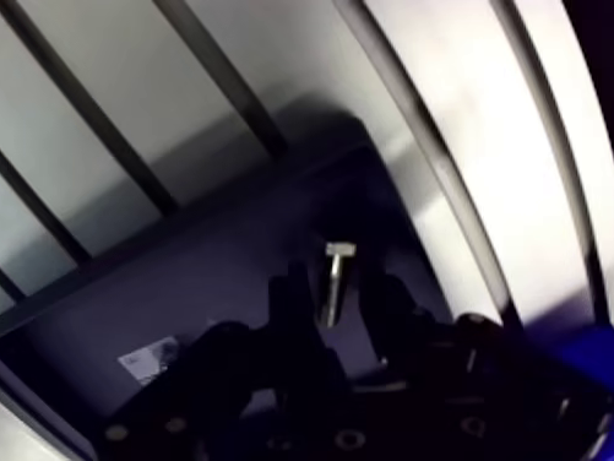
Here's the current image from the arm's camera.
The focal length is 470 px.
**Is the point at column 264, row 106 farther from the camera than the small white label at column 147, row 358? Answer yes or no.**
no

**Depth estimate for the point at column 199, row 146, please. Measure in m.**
0.170 m

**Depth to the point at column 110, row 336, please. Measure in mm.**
204 mm

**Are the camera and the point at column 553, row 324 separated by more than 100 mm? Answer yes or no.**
yes

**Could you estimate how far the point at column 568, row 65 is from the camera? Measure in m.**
0.156 m

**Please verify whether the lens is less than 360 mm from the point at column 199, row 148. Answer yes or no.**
yes

